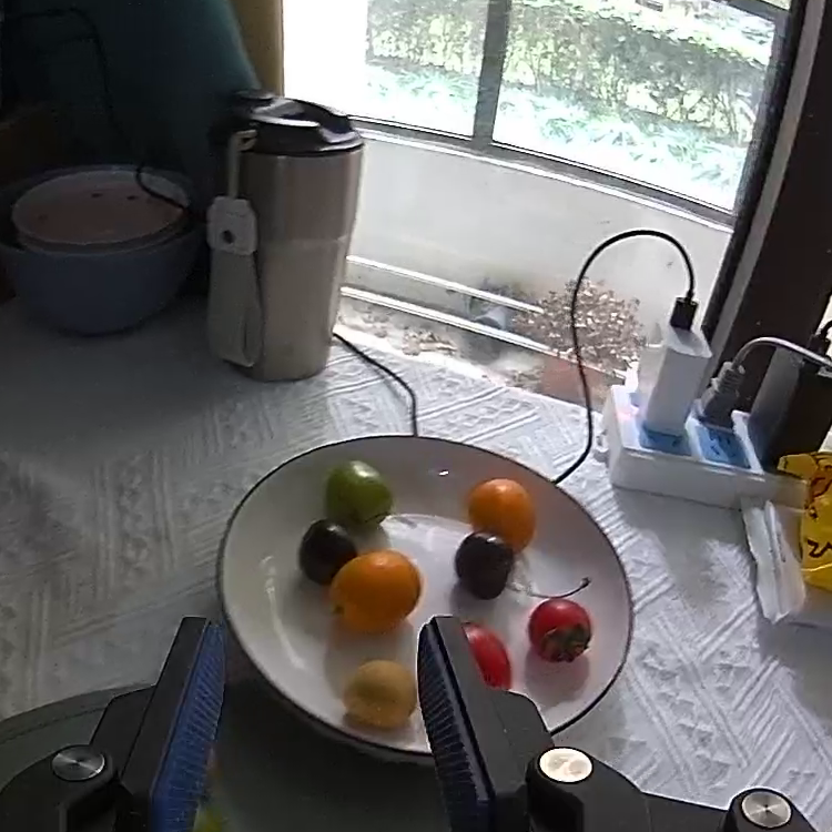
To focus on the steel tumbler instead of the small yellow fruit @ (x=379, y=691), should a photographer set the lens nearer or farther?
Farther
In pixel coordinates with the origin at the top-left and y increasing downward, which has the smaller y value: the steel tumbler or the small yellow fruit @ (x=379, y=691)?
The steel tumbler
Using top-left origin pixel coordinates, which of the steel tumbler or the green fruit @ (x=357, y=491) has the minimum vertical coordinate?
The steel tumbler
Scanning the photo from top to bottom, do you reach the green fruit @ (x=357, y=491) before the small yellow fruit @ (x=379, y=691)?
Yes
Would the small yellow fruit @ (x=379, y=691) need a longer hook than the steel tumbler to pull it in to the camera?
No
